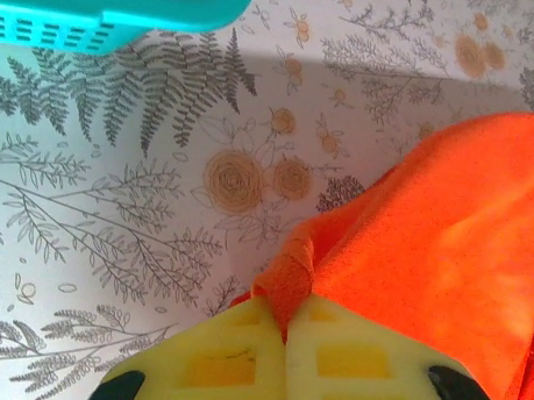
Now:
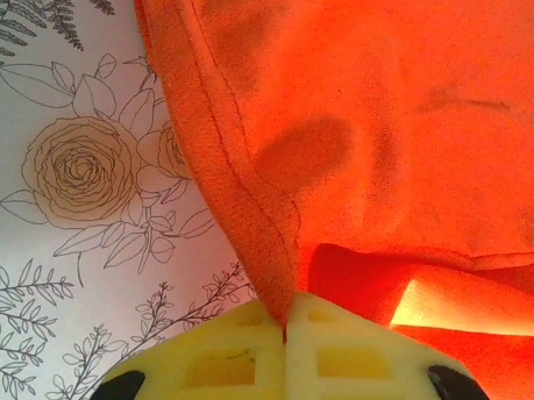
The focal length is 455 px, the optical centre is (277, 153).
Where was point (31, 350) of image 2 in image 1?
[197, 280]
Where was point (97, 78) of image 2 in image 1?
[245, 130]
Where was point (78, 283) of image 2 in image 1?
[225, 247]
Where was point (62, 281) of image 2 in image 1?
[216, 244]
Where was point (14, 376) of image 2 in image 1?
[187, 293]
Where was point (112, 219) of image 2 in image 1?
[246, 213]
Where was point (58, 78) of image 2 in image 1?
[226, 127]
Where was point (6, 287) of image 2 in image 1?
[189, 240]
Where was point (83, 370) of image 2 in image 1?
[222, 300]
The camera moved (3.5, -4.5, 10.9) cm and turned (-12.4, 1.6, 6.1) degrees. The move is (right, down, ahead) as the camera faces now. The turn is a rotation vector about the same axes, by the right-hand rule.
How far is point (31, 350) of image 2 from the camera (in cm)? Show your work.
Same point in image 1: (197, 280)
Lens distortion: small
Corrected for the turn = (197, 280) rotated by (12.4, -1.6, -6.1) degrees = (195, 187)
Parallax in x = 195 - 31 = 164 px
Pixels from centre = 195 - 277 = -82 px
Depth = (focal length * move right - pixels from centre * move ahead) / parallax = (455 * 3.5 - (-82) * 10.9) / 164 = (1592.5 - (-893.8)) / 164 = 2486.3 / 164 = 15.2 cm
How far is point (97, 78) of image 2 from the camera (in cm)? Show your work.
Same point in image 1: (245, 130)
Lens distortion: small
Corrected for the turn = (245, 130) rotated by (12.4, -1.6, -6.1) degrees = (223, 33)
Parallax in x = 223 - 97 = 126 px
Pixels from centre = 223 - 277 = -54 px
Depth = (focal length * move right - pixels from centre * move ahead) / parallax = (455 * 3.5 - (-54) * 10.9) / 126 = (1592.5 - (-588.6)) / 126 = 2181.1 / 126 = 17.3 cm
